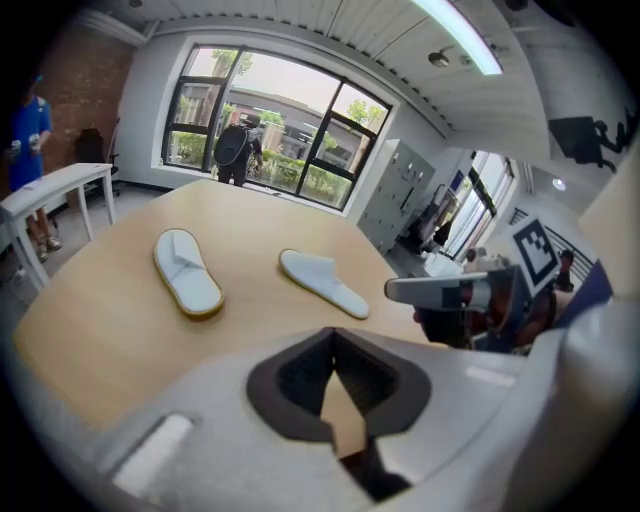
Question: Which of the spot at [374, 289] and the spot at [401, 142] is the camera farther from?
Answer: The spot at [401, 142].

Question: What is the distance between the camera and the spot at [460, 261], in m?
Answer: 4.63 metres.

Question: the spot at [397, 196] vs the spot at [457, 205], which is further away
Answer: The spot at [457, 205].

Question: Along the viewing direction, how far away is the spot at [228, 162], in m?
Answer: 1.29 metres.

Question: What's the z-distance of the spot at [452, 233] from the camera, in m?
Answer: 3.97 metres.

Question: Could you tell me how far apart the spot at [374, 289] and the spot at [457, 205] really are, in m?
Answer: 3.84 metres.

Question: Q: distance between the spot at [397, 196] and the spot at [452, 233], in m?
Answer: 3.47 metres.

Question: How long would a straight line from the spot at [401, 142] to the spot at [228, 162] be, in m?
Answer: 2.17 metres.

